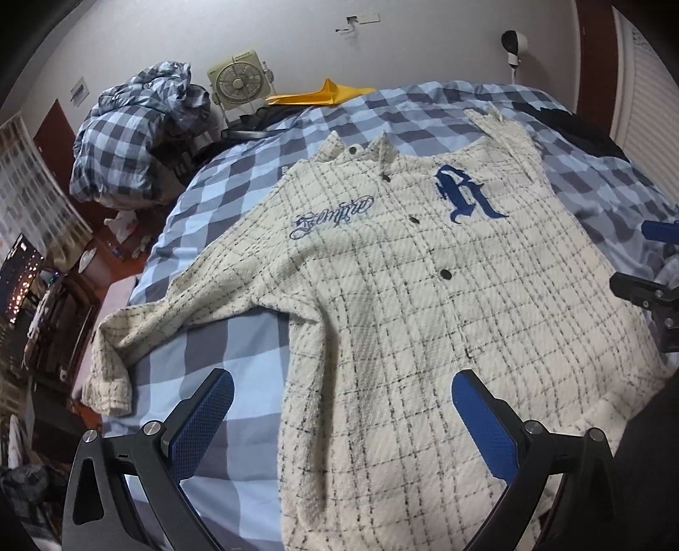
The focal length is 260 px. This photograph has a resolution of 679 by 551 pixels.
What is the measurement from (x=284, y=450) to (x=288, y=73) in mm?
2013

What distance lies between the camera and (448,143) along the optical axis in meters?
0.465

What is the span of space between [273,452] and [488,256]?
0.322 meters

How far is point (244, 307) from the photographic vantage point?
0.309 meters

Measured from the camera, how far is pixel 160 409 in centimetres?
25.8

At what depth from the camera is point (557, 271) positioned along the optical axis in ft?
0.822

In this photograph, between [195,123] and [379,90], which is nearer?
[379,90]

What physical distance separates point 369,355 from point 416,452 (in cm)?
10.2

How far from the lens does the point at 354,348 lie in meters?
0.249

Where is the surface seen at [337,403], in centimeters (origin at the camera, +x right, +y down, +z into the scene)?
(-0.6, 9.8, 22.3)

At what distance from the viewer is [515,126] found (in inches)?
18.15

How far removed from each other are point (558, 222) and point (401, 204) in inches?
9.46

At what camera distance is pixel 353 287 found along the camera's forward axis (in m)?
0.287

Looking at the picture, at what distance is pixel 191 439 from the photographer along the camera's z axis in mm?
66

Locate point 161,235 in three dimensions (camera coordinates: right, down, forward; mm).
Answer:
(-443, -144, 514)

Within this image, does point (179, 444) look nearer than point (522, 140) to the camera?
Yes

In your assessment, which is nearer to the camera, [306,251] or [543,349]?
[543,349]

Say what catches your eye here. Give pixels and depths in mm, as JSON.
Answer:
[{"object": "checked bed", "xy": [220, 347], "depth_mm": 296}]
